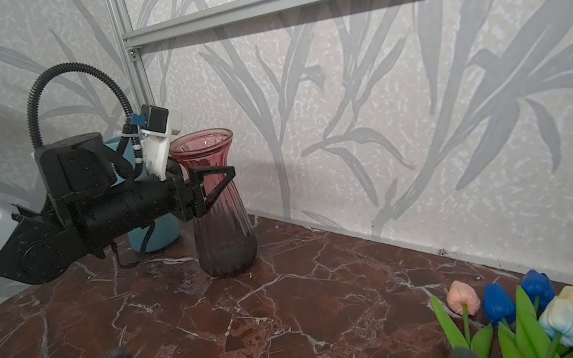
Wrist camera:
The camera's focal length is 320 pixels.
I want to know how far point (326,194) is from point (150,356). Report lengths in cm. 38.8 cm
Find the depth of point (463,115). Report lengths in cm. 45.8 cm
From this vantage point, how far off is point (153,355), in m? 0.427 m
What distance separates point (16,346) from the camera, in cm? 48.2 cm
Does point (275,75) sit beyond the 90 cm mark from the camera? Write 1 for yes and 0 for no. 0
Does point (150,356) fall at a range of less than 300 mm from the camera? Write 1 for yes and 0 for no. 0
